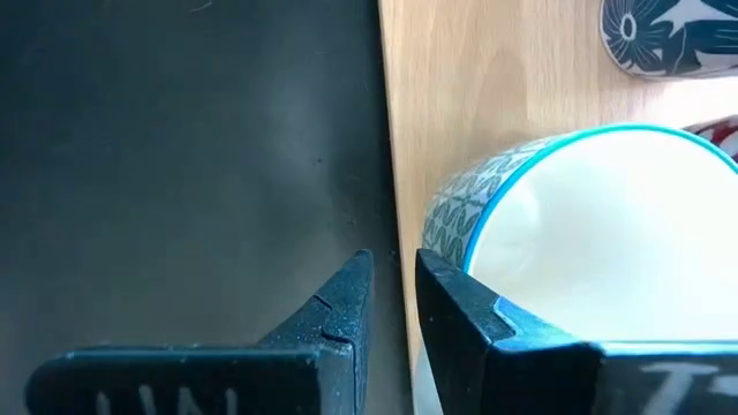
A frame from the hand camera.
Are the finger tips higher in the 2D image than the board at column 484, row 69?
No.
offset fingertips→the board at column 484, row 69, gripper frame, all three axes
Right 4.9 centimetres, up 5.5 centimetres, forward 10.8 centimetres.
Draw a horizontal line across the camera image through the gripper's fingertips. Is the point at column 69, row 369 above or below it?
Below.
